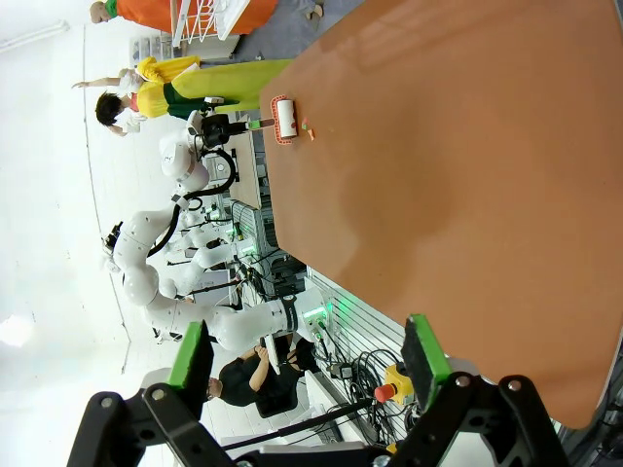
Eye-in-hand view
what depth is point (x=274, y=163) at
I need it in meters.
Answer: From the viewpoint of this photo, point (x=274, y=163) is 1.258 m away.
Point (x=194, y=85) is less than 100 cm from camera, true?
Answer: no
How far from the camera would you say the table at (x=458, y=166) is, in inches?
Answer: In this image, the depth of the table at (x=458, y=166) is roughly 17.5 in.
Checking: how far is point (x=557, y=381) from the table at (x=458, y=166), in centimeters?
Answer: As the crow flies, point (x=557, y=381) to the table at (x=458, y=166) is 30.9 cm.
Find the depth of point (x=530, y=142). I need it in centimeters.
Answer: From the lens, point (x=530, y=142) is about 32.6 cm away.
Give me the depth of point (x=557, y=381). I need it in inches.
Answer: Relative to the camera, point (x=557, y=381) sits at a depth of 12.7 in.
